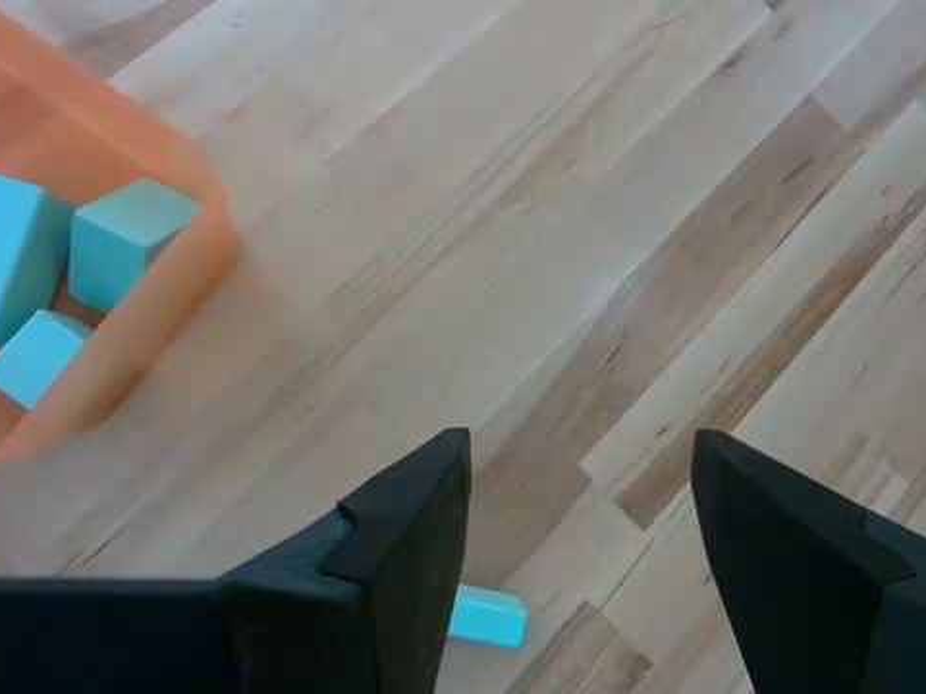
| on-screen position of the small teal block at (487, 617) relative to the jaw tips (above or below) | Below. |
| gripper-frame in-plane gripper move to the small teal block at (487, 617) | 2.9 cm to the left and 12.6 cm down. |
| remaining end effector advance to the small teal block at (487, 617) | 9.7 cm. |
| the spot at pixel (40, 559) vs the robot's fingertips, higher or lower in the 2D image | Lower. |
